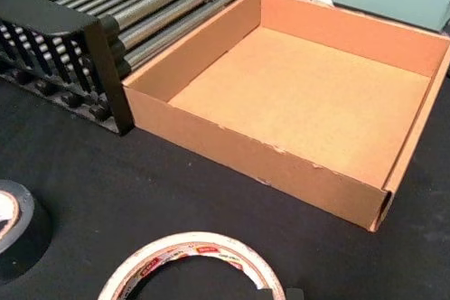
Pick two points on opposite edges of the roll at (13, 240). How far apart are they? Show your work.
True size: about 5.7 cm
Edge pixels: (13, 182), (13, 278)
Size in the image = 278 - 182 = 96 px
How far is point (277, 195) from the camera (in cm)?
24.1
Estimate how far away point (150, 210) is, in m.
0.231
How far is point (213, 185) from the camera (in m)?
0.245
